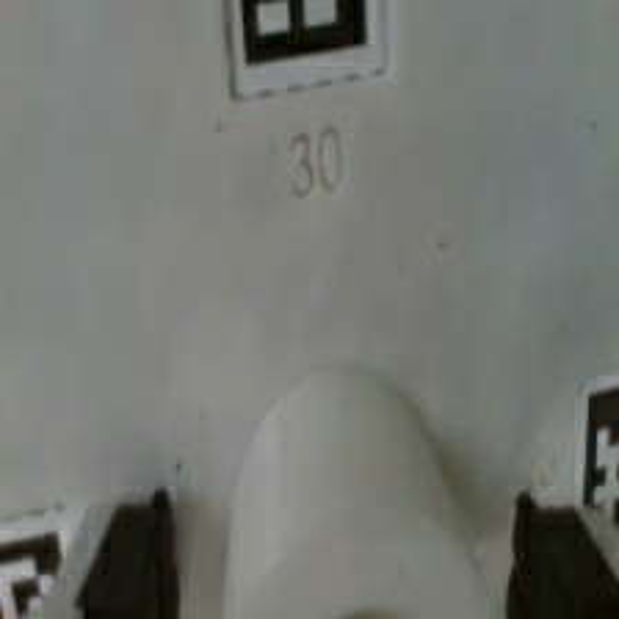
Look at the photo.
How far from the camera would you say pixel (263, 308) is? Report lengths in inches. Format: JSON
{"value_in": 3.1}

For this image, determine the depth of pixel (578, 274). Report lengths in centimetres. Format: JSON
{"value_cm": 8.3}

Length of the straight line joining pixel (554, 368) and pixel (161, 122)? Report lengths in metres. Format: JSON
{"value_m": 0.077}

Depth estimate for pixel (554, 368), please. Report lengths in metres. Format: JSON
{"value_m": 0.086}

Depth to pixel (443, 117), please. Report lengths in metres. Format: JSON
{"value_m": 0.076}

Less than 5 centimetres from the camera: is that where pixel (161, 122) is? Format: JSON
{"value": false}

